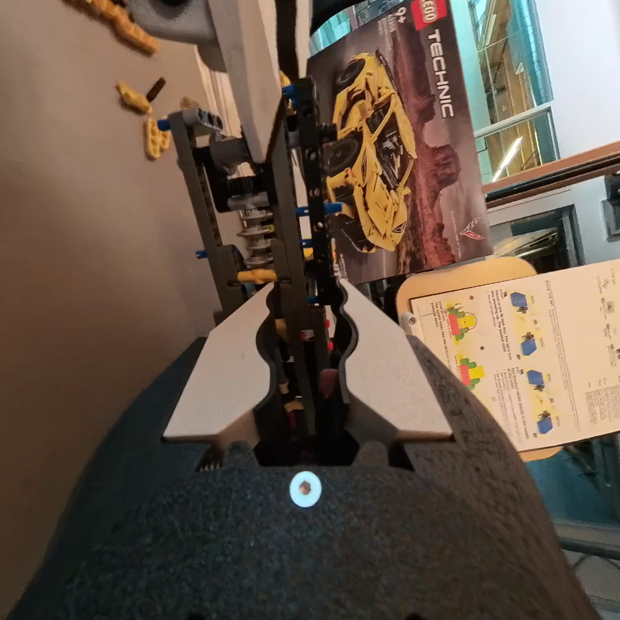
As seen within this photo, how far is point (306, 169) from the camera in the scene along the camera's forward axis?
0.403 feet

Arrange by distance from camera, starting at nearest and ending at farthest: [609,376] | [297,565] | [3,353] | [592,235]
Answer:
[297,565]
[3,353]
[609,376]
[592,235]

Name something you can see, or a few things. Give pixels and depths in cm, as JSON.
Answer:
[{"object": "assembly", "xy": [285, 201], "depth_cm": 12.4}]

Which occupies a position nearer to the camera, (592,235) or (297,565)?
(297,565)

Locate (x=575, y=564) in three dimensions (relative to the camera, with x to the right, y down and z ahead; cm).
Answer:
(323.9, 310.4, 317.6)

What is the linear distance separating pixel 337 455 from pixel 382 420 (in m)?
0.083

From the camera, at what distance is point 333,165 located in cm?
44.3

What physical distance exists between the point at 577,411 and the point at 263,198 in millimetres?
603

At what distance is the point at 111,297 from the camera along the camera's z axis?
15.5 centimetres

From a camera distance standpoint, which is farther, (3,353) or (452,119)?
(452,119)

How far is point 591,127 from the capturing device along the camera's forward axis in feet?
9.096

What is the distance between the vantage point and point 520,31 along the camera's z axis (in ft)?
10.201

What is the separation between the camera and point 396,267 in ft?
1.424

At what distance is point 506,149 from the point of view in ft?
11.044

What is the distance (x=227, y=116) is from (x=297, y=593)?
37.2 centimetres

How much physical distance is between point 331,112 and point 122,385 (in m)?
0.485

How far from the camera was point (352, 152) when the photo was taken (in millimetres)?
428

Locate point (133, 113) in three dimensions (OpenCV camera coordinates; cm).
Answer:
(-12.9, -14.4, 19.1)
